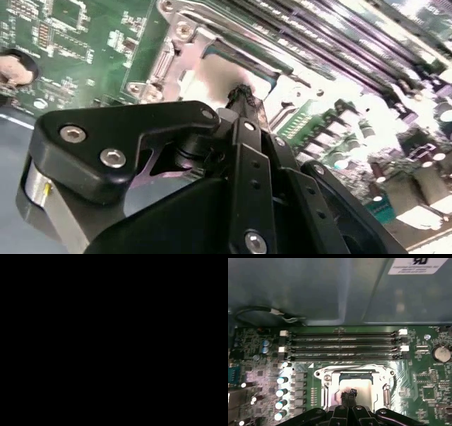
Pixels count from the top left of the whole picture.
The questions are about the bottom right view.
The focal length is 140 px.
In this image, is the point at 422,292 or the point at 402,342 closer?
the point at 422,292

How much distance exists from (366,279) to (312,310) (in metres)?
0.073

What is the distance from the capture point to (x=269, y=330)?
0.627 feet

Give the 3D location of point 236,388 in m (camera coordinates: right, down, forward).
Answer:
(-0.131, 0.057, 0.173)

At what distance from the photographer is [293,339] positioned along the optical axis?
0.184 metres

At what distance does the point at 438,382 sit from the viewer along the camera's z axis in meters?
0.178

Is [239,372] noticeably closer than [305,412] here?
No

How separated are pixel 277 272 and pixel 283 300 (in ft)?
0.132

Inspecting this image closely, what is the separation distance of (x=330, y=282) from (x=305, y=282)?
0.019 m

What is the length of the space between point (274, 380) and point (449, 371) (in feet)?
0.751

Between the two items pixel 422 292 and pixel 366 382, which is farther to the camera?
pixel 366 382

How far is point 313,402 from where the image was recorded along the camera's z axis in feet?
0.568

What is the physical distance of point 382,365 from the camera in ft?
0.585

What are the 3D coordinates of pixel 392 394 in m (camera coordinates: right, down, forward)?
(0.067, 0.065, 0.175)

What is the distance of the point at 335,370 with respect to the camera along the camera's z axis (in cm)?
17.7

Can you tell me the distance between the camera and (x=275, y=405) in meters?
0.165

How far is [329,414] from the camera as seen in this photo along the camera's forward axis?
4.08 inches
